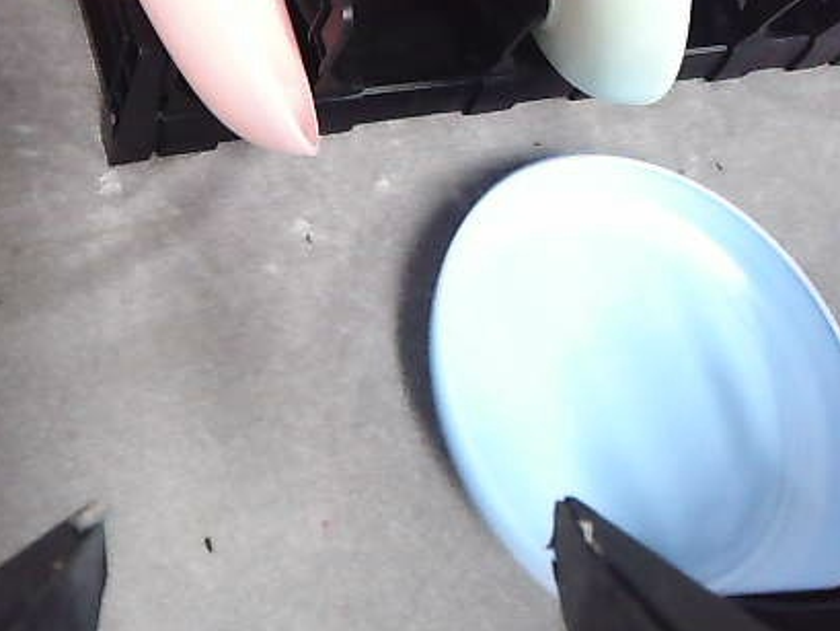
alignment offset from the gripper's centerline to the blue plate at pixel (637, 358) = Right: 5.2 inches, then down: 3.6 inches
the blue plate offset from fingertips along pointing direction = 10.5 inches
